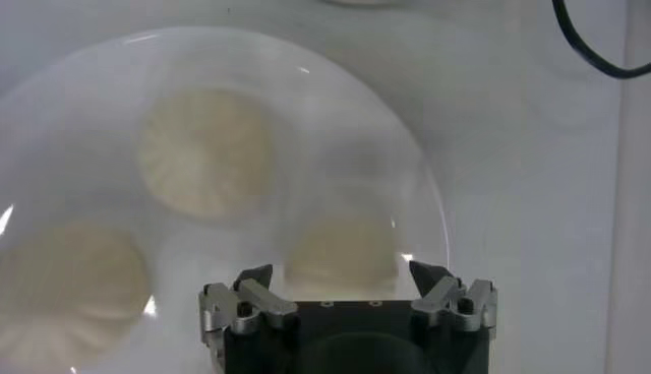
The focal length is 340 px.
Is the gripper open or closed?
The gripper is open.
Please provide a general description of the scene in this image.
A black and metallic gripper is positioned over a round, pale plate holding three cream-coloured, bun-like items. The plate rests on a light-coloured surface, and part of a dark cable is visible in the upper right corner.
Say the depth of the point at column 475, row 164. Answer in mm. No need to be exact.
284 millimeters.
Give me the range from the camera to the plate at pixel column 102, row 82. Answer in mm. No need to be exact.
193 millimeters.
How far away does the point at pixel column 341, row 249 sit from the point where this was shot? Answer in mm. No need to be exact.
251 millimeters.
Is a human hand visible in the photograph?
No, there is no human hand visible.
